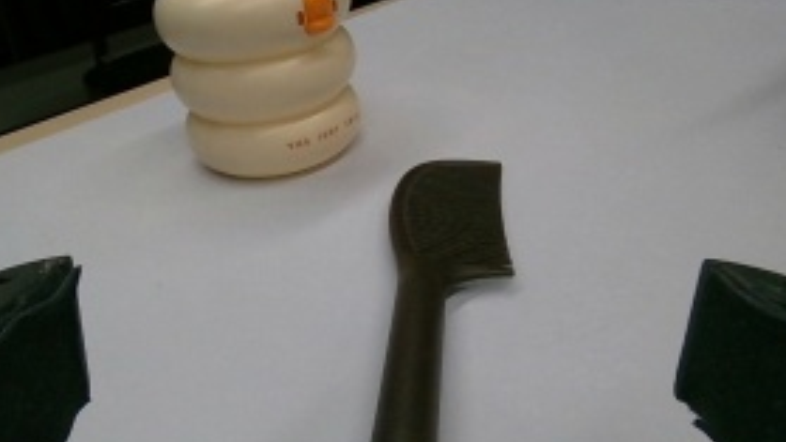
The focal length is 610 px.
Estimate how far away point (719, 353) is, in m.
0.081
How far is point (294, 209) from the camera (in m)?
0.302
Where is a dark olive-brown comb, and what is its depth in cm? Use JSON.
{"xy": [438, 291], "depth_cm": 22.1}
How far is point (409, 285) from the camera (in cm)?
22.3
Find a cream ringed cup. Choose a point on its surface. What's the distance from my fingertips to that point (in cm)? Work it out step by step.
Where the fingertips would meet: at (393, 313), depth ≈ 11.2 cm
Cream ringed cup: at (263, 68), depth ≈ 29.6 cm
Ahead = object depth - fingertip depth = 29.6 - 11.2 = 18.4 cm
Right of the fingertips ≈ -4.6 cm
Down from the fingertips ≈ -10.8 cm
Distance = √(ahead² + right² + down²) = √(18.4² + (-4.6)² + (-10.8)²) = 21.8 cm
